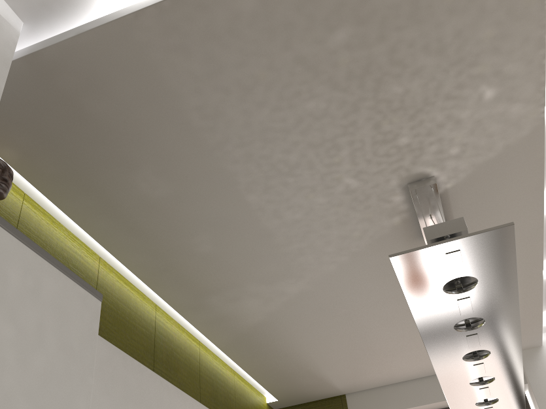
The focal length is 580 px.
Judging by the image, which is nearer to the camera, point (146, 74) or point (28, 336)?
point (28, 336)

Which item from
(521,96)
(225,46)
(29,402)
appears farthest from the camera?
(521,96)

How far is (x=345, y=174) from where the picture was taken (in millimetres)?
2319

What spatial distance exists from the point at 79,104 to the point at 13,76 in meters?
0.21

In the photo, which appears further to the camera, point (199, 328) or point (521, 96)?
point (199, 328)

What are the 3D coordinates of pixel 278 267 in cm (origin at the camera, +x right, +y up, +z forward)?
(3, -31, 283)

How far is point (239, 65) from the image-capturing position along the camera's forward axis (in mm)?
1840

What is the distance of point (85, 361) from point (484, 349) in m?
1.38

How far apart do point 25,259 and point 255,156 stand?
3.18 feet

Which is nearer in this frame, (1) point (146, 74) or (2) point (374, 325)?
(1) point (146, 74)

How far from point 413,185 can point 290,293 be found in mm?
978

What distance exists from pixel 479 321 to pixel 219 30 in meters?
1.31

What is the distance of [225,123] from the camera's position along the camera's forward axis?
6.67ft

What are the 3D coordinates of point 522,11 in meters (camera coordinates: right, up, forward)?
(0.77, 0.59, 1.78)

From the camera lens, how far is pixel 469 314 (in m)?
1.86

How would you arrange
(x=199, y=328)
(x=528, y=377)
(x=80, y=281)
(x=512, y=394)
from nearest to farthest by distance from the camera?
(x=80, y=281)
(x=512, y=394)
(x=199, y=328)
(x=528, y=377)

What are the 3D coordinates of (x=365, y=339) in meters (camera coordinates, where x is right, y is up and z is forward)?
(0.57, -0.83, 3.58)

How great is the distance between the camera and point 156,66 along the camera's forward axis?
181 centimetres

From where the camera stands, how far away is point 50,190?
7.31ft

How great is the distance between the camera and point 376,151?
223 centimetres

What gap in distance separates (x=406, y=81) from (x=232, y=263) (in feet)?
4.07

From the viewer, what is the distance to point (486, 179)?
95.6 inches

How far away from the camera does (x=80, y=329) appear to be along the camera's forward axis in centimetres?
159
